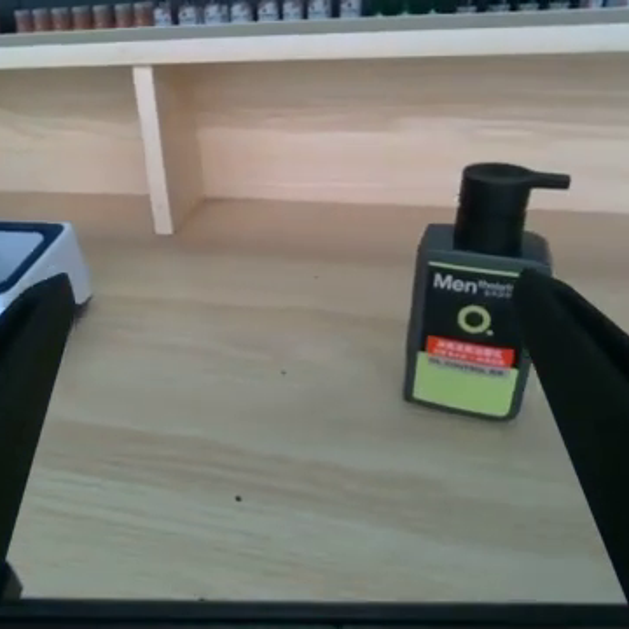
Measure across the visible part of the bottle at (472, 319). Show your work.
True span ≈ 13.7 cm
Opposite edges: (453, 412), (504, 165)
Span in pixels = √((504 - 453)² + (412 - 165)²) = 252 px
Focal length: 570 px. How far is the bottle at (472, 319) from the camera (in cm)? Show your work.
Distance = focal length · true span / span in pixels = 570 · 13.7 / 252 = 31.0 cm
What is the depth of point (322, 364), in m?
0.371
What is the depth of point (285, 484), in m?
0.288
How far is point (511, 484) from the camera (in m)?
0.282
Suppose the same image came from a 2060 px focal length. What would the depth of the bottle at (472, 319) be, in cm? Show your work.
Distance = focal length · true span / span in pixels = 2060 · 13.7 / 252 = 112.0 cm
